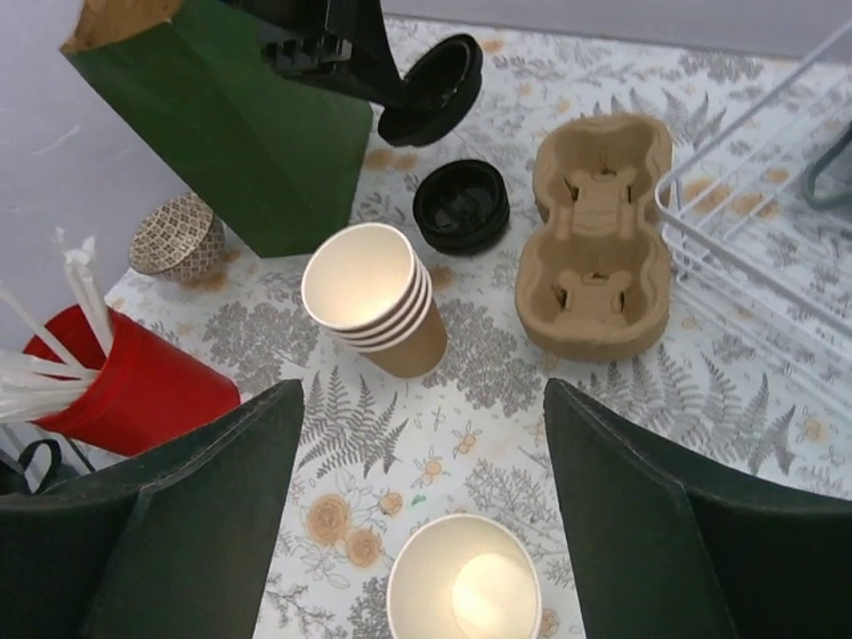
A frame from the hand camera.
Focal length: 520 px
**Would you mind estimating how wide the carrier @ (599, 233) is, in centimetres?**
Roughly 9.2 centimetres

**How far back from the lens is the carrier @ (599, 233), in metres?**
Roughly 0.392 metres

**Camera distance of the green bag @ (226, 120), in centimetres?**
Roughly 42.0 centimetres

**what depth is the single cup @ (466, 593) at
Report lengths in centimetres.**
Roughly 36.9 centimetres

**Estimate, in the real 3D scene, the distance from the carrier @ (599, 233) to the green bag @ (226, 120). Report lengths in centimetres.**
Roughly 30.8 centimetres

